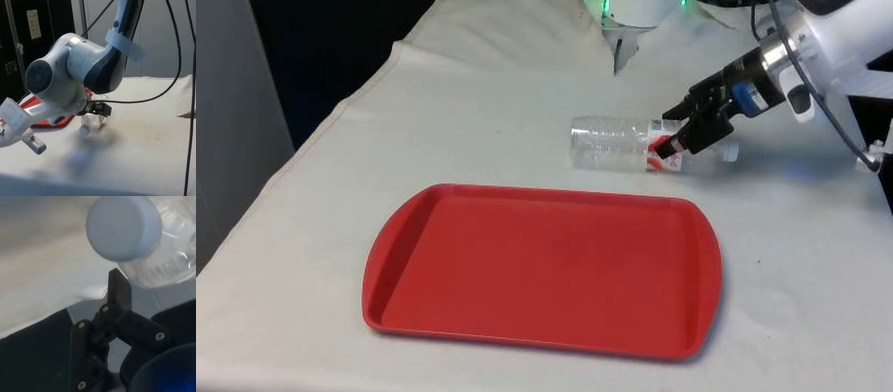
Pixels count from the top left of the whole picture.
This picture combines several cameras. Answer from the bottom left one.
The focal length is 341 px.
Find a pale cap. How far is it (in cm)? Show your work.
Pixel: (123, 226)
Endpoints: (85, 226), (162, 226)
Size in pixels = 162 - 85 = 77 px
True size ≈ 3.5 cm
Distance = focal length · true size / size in pixels = 341 · 3.5 / 77 = 15.5 cm
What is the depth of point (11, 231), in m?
0.197
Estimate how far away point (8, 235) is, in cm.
19.9
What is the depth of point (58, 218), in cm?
20.8
